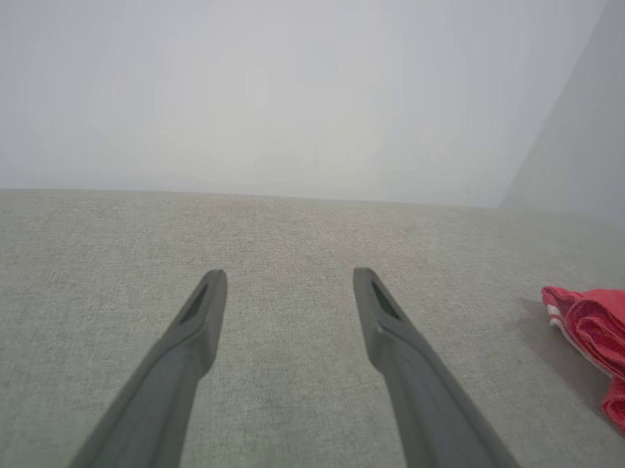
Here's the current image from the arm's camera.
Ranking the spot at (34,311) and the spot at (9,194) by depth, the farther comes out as the spot at (9,194).
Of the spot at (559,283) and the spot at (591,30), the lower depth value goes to the spot at (559,283).
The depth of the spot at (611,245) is 41.9 centimetres.
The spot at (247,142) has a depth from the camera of 52.3 centimetres.
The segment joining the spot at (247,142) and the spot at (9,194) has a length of 32.1 centimetres.
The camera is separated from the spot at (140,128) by 46.7 centimetres.
